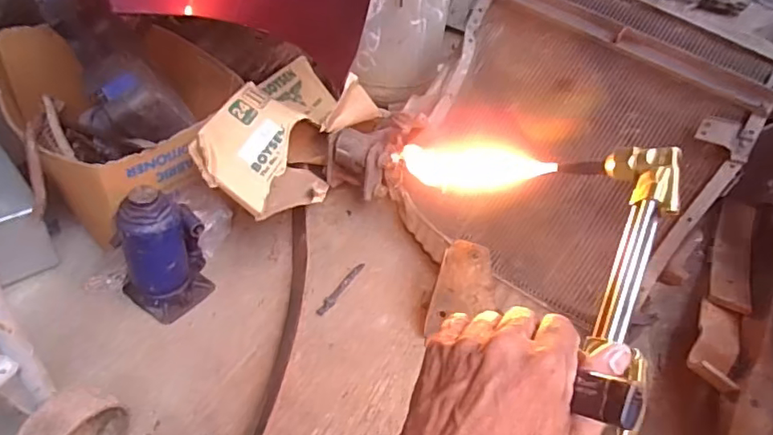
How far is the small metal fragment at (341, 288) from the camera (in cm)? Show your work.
Opposite edges: (360, 263), (318, 315)
True size ≈ 12.2 cm
Size in the image = √((360 - 318)² + (315 - 263)²) = 67 px
Focal length ≈ 540 px
Distance from the camera = focal length × true size / size in the image = 540 × 12.2 / 67 = 98.3 cm
